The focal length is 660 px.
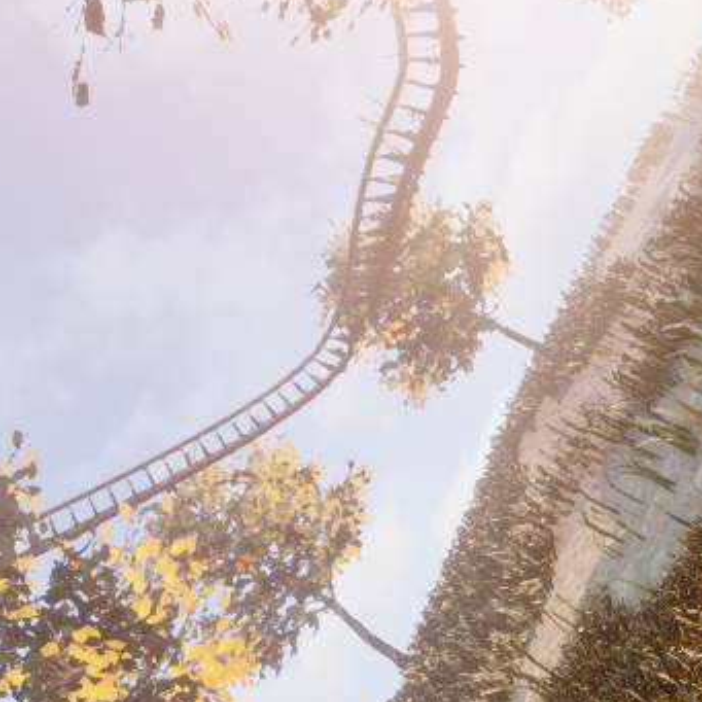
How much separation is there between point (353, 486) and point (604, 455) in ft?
57.7

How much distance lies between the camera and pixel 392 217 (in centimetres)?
2363

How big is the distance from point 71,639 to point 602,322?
2020 cm

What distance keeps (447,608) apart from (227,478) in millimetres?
11551

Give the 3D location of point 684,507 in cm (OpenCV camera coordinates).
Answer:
(482, 220, 1008)

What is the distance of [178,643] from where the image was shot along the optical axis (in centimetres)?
1957

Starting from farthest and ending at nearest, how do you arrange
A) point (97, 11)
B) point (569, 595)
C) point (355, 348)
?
point (355, 348)
point (569, 595)
point (97, 11)

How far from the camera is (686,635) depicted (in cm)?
728

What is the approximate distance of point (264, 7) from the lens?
10.5 metres

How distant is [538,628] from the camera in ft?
51.3

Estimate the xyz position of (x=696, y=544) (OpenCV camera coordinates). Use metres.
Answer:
(4.11, 2.25, 8.33)

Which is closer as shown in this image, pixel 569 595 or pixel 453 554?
pixel 569 595

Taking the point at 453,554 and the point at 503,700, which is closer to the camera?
the point at 503,700

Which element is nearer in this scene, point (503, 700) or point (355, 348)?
point (503, 700)

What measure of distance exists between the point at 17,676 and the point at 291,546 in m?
13.7

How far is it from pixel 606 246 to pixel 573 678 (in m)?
32.1

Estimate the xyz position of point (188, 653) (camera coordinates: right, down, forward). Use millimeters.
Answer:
(-4860, 8761, 20285)

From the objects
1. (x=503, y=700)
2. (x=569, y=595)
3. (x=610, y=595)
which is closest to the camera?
(x=610, y=595)

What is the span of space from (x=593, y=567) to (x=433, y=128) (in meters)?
14.8

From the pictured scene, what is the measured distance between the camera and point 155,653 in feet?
60.3

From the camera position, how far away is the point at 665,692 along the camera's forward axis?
7607mm

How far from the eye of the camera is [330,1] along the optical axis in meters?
8.66

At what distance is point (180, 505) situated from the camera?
32825 millimetres
